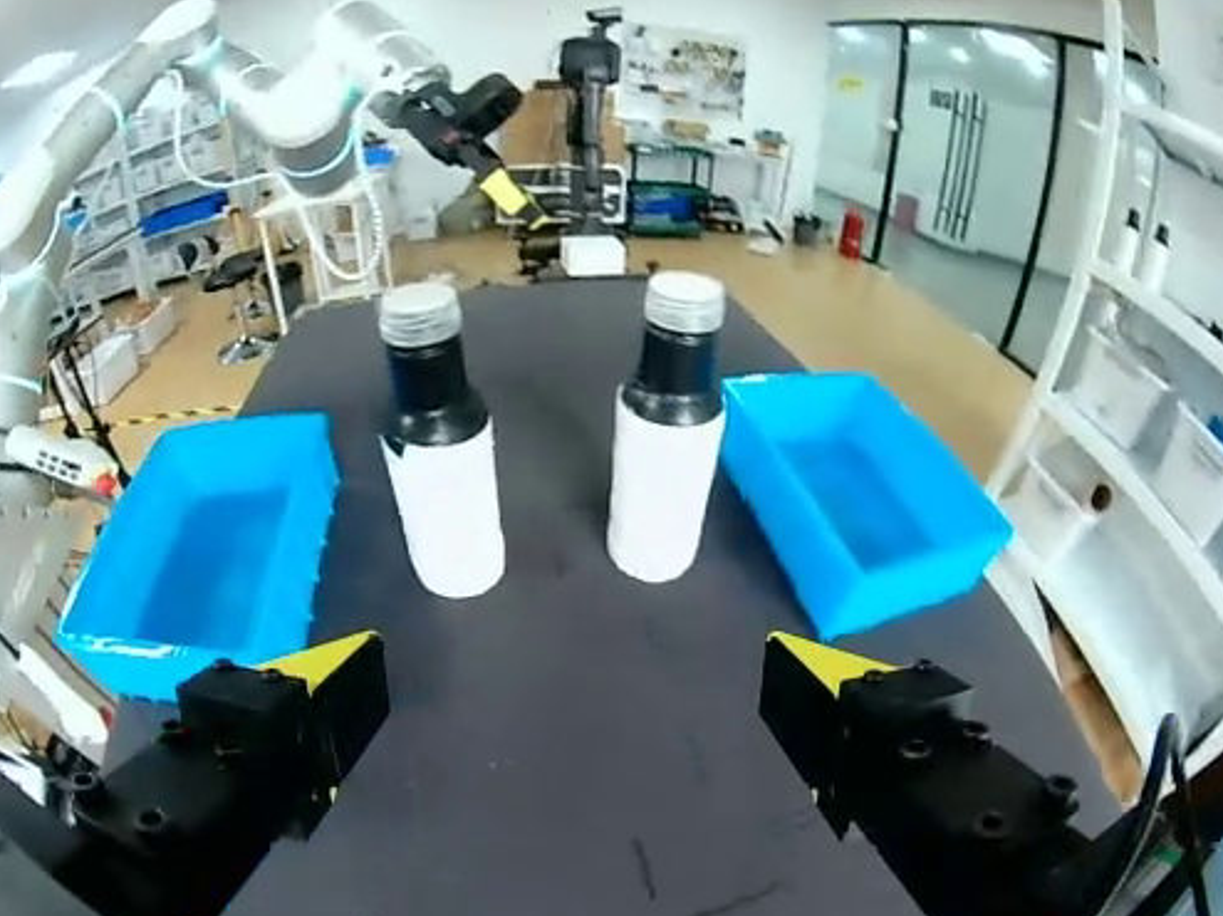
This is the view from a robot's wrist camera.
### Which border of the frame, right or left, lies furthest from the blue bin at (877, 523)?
Left.

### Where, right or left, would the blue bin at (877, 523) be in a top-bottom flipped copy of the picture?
Right.

